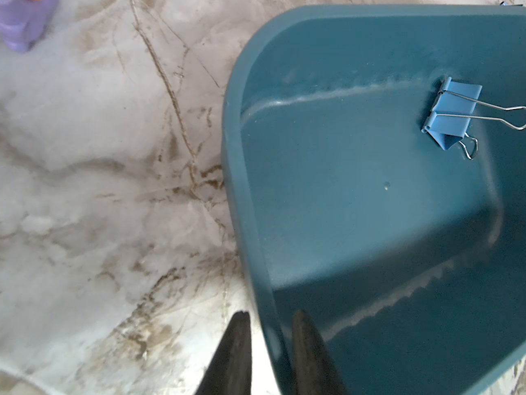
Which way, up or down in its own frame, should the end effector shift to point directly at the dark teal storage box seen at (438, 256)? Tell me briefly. Move down.
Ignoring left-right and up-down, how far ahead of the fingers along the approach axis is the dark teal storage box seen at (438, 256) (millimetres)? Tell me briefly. Still 89 millimeters.
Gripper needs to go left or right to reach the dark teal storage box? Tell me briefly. Right, I think.
